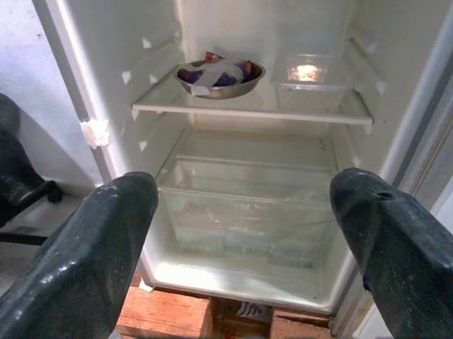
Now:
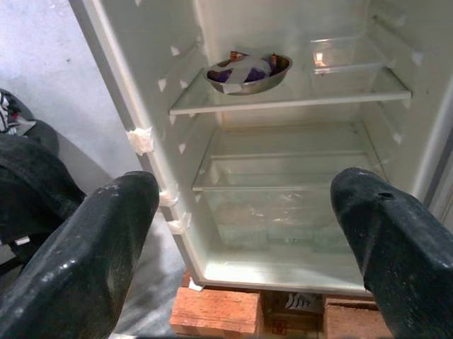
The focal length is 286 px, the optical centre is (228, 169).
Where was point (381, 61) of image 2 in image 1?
[348, 85]
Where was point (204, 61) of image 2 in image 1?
[181, 57]
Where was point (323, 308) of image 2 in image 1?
[272, 320]
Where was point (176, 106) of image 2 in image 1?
[141, 102]
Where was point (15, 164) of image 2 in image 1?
out of view
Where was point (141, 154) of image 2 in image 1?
[94, 147]
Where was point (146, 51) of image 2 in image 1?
[111, 41]
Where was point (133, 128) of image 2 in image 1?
[87, 120]
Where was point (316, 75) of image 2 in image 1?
[284, 89]
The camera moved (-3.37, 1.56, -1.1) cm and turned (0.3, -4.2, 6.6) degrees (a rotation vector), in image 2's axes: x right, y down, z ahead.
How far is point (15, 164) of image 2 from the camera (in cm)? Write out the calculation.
Same point in image 1: out of view, so can't triangulate
Depth ≈ 70.9 cm
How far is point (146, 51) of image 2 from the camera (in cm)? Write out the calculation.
Same point in image 1: (111, 41)
Lens distortion: small
Without the rotation = (111, 41) rotated by (-0.3, 4.2, -6.6) degrees = (122, 59)
Parallax in x = 122 - 146 = -24 px
Pixels from centre = 122 - 228 = -106 px
Depth = (focal length × move right - pixels from centre × move ahead) / parallax = (286 × (-3.37) - (-106) × (-1.1)) / (-24) = (-963.82 - 116.6) / (-24) = -1080.42 / (-24) = 45.0 cm
